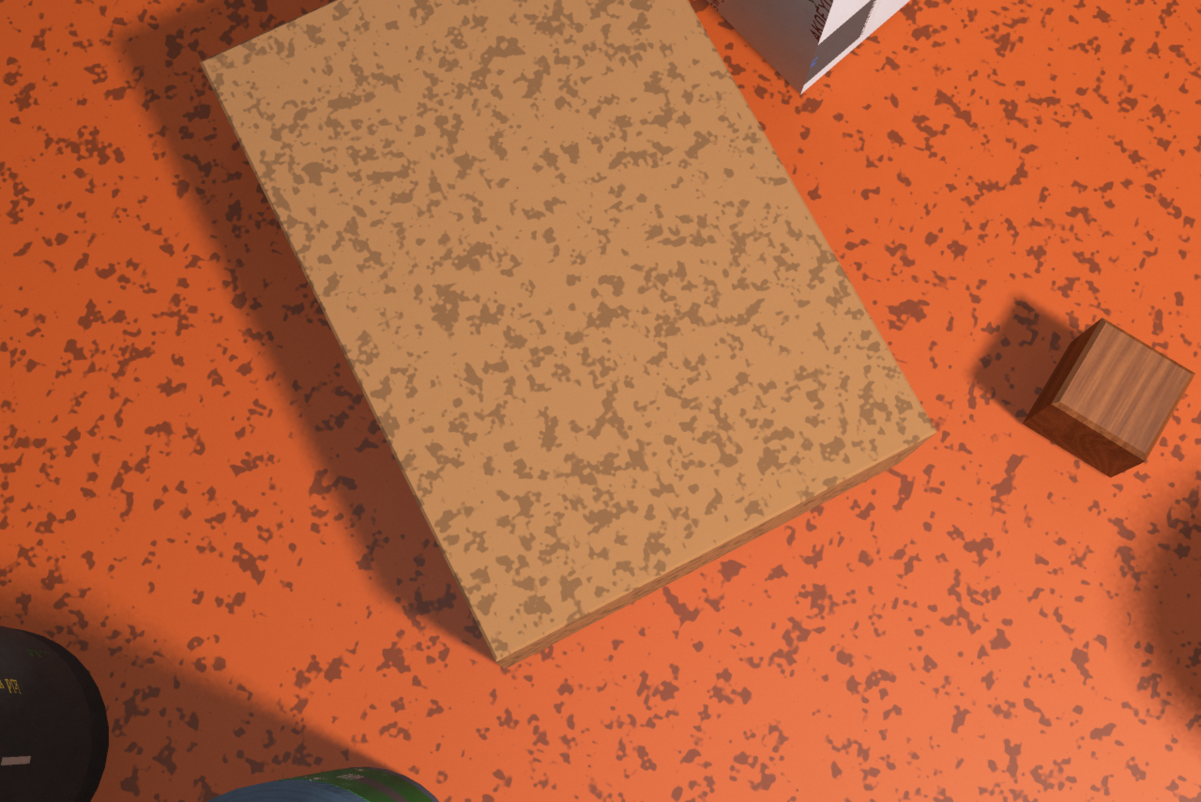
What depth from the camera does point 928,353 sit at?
440 millimetres

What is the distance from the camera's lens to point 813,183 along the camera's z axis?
451 mm

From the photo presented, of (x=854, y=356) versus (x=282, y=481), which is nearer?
(x=854, y=356)

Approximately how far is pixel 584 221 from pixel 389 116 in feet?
0.202

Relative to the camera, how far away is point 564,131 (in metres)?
0.401

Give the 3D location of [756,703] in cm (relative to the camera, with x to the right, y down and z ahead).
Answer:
(4.5, 8.7, 41.6)

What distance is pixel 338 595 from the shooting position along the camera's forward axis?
0.421m

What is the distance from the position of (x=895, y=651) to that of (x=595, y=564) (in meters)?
0.103

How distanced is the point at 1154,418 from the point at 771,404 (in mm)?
112

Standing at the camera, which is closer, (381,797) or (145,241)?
(381,797)

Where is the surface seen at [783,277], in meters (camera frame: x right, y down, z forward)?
(0.050, -0.033, 0.392)

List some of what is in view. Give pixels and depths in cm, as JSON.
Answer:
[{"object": "box", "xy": [566, 290], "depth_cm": 39.1}]

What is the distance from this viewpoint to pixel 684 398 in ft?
1.262

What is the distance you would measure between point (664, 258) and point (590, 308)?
0.025 metres

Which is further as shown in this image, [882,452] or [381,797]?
[882,452]

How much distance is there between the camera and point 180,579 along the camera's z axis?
42.2cm

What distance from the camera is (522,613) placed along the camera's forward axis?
0.372 metres

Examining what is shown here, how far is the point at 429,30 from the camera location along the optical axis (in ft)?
1.335
